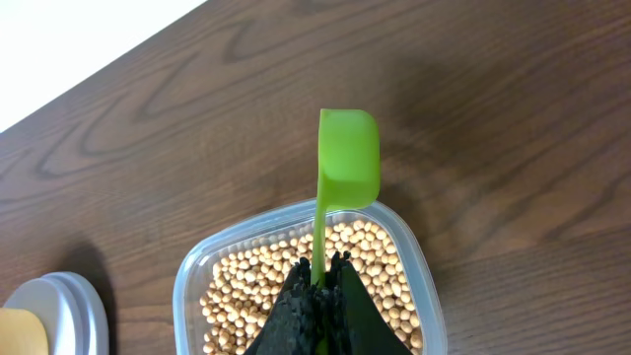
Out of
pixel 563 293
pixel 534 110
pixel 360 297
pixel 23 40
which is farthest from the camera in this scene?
pixel 23 40

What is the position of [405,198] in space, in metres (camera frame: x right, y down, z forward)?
(0.070, 0.017, 0.239)

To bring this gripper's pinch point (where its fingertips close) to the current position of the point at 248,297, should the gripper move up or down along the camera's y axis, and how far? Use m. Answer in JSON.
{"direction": "down", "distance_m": 0.048}

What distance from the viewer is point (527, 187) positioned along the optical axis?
210 millimetres

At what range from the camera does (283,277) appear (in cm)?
21.7

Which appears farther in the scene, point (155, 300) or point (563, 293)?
point (155, 300)

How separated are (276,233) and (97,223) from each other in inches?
10.90

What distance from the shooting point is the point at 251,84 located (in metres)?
0.32

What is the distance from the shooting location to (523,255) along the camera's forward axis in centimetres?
20.3

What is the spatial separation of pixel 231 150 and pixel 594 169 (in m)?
0.28

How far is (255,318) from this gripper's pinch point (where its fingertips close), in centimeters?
13.5

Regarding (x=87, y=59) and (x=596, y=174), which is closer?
(x=596, y=174)

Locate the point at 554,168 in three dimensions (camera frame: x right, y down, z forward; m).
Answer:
(0.158, -0.005, 0.207)

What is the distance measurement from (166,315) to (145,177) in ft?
0.49

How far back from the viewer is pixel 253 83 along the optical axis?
32.2 cm

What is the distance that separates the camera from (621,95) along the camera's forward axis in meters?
0.20

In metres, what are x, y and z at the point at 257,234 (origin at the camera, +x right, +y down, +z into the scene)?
(-0.035, 0.038, 0.207)

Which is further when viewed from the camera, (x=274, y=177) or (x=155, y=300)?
(x=155, y=300)

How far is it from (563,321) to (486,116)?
0.451 feet

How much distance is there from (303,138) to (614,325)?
0.24 meters

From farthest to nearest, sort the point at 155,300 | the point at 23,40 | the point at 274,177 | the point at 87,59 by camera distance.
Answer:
the point at 87,59, the point at 23,40, the point at 155,300, the point at 274,177

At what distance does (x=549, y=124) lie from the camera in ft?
0.70

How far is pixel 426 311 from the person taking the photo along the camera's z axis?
0.501 feet

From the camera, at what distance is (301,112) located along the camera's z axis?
29.2 cm

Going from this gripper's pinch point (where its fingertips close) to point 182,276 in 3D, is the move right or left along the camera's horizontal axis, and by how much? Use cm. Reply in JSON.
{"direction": "left", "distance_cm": 8.7}

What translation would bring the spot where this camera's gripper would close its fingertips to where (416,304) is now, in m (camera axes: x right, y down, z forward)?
(0.051, 0.028, 0.062)

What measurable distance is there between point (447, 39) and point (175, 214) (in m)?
0.29
